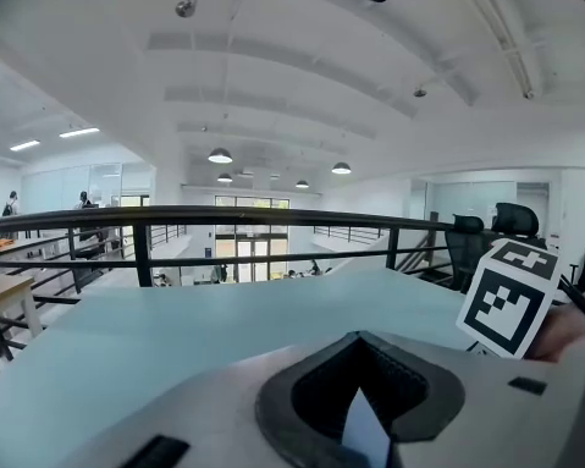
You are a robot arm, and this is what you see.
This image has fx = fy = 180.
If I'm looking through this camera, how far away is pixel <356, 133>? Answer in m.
4.769
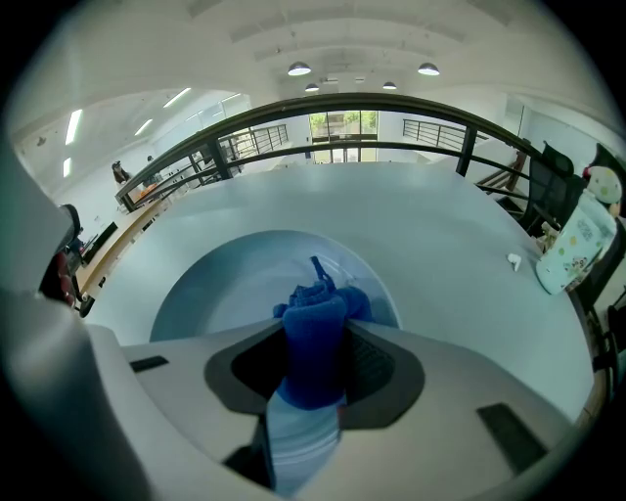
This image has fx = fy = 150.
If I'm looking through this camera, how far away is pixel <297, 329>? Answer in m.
0.079
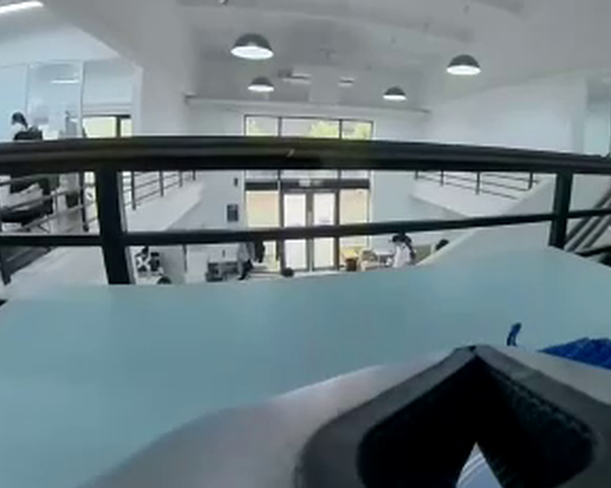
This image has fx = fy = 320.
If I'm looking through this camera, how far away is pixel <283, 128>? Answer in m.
6.681
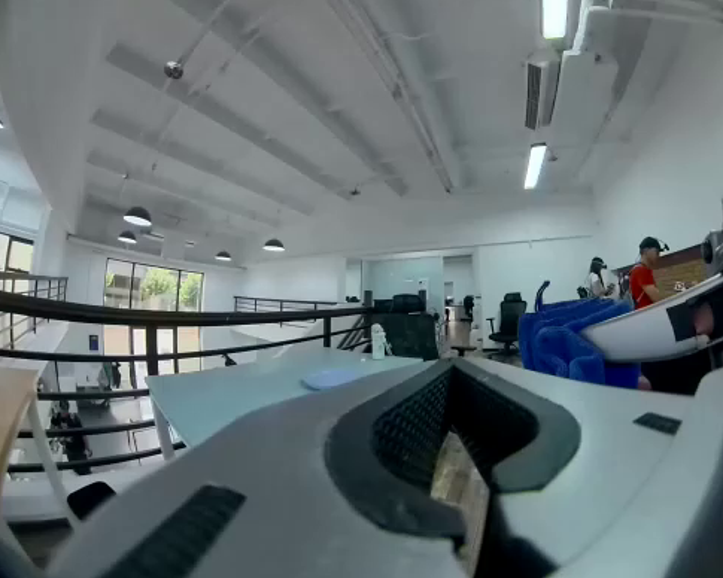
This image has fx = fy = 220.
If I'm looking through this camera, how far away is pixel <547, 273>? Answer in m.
3.235
